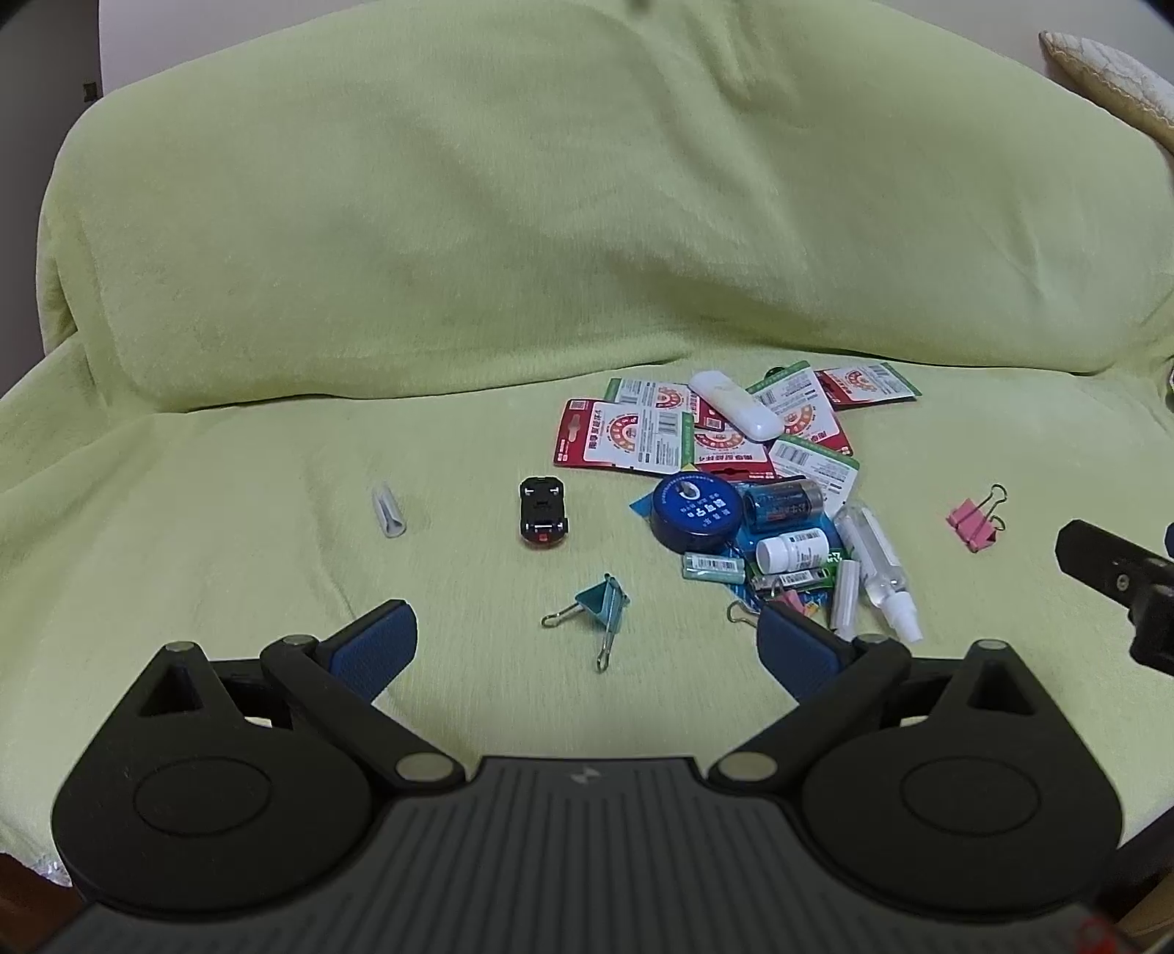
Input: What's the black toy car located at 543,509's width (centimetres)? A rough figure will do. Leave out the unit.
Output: 3
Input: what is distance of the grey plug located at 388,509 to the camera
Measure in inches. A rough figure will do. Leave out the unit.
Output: 15
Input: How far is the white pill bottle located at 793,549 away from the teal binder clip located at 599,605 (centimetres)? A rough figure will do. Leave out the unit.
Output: 13
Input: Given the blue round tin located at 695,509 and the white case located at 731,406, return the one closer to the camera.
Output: blue round tin
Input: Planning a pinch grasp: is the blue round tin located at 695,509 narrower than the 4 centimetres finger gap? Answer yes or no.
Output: No.
